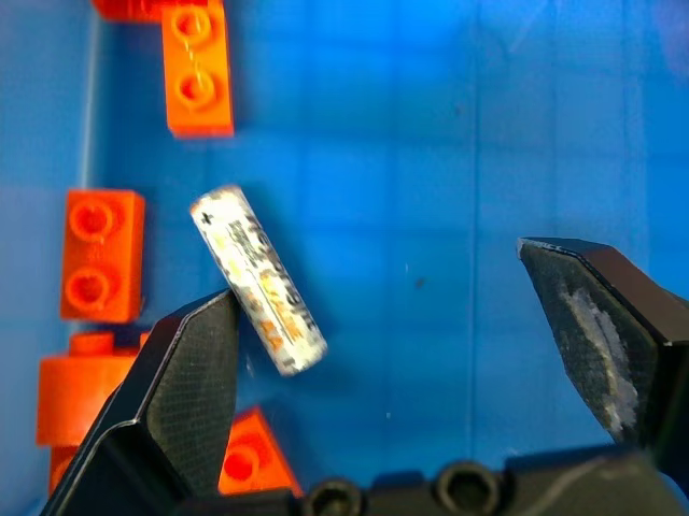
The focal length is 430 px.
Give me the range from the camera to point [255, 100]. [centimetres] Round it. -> 12 cm.
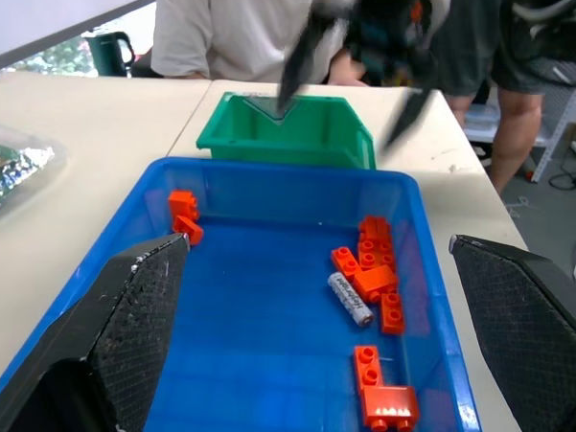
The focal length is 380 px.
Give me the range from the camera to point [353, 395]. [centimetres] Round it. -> 24 cm.
